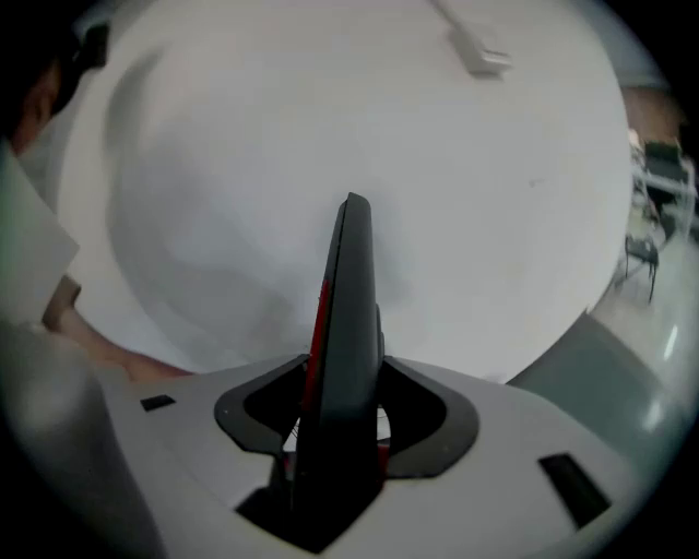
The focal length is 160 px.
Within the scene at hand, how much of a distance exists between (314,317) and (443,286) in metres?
0.253

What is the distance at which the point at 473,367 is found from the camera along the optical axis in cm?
45.1

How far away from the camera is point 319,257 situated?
24.9cm

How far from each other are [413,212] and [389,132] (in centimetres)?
11.7

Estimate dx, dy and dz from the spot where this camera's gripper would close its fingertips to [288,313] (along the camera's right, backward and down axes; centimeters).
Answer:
(-10.8, -18.4, 1.6)

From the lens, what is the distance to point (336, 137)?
0.581ft

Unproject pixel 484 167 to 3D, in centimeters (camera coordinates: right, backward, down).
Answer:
(21.6, -19.4, -17.7)

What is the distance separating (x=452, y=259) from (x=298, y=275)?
10.50 inches

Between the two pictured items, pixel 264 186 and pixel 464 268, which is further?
pixel 464 268

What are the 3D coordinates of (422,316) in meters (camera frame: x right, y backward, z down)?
(0.147, -0.319, 0.082)

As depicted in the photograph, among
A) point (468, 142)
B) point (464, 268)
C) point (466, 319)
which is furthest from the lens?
point (466, 319)

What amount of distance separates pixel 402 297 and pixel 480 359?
43.7 cm

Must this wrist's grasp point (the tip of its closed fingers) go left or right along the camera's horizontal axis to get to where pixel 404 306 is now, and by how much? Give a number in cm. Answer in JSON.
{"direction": "right", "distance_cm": 10.9}

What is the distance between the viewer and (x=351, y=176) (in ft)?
0.661

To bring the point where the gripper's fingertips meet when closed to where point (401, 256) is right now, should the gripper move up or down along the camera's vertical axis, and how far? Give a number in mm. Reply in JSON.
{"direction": "up", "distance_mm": 86}

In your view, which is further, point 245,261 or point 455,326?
point 455,326

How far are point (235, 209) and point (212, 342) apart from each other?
311mm

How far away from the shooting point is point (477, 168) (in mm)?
196

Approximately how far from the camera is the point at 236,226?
0.706ft

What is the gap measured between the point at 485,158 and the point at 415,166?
0.434 feet

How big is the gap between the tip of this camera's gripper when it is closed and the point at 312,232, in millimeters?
179

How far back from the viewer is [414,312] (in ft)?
1.026

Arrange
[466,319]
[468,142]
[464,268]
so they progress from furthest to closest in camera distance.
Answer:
[466,319] → [464,268] → [468,142]

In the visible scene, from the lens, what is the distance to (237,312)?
27.8 centimetres

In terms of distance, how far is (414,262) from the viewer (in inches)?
10.42

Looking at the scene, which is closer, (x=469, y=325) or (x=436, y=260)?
(x=436, y=260)

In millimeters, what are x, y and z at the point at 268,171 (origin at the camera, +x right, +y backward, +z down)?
(-113, -189, -143)
